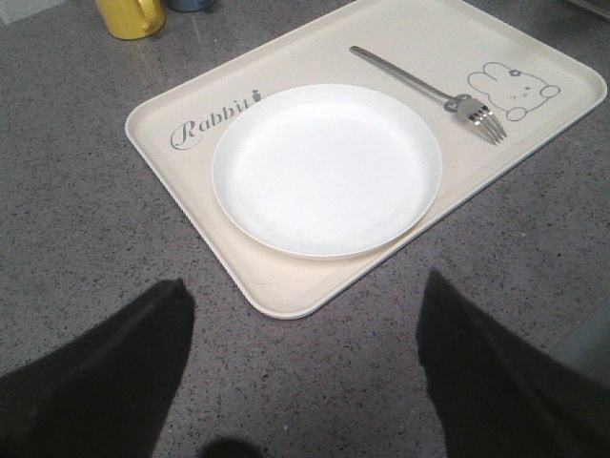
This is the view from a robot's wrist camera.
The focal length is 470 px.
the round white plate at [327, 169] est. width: 18.1 cm.
